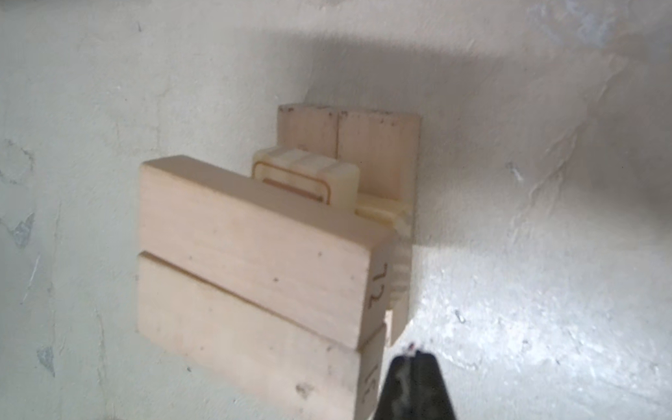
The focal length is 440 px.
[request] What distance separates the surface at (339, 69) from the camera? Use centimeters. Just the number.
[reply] 15.8
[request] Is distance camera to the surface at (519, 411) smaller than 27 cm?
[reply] Yes
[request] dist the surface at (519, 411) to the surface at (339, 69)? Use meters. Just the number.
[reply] 0.129
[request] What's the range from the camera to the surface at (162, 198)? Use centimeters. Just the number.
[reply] 13.3
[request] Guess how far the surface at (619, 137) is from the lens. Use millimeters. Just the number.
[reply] 116
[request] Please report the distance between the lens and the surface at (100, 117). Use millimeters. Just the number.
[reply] 233
